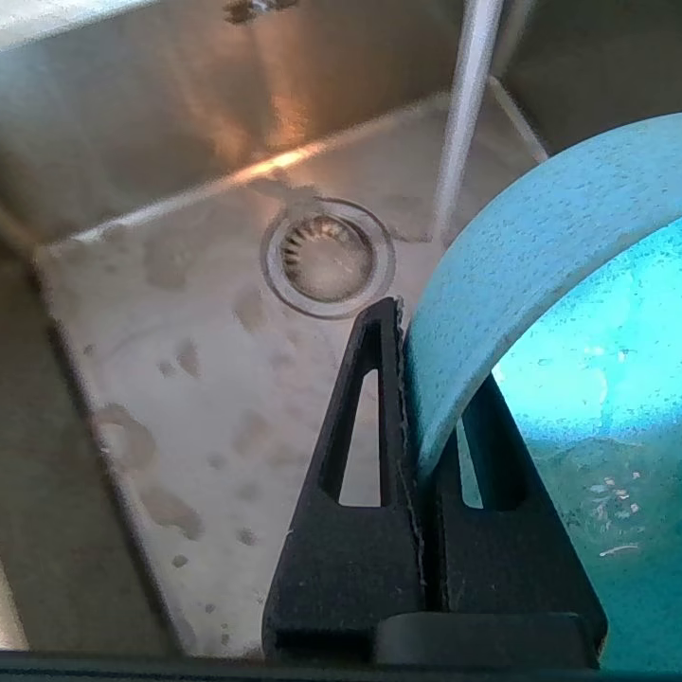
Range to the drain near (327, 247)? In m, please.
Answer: 0.558
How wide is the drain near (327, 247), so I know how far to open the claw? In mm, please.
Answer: 117
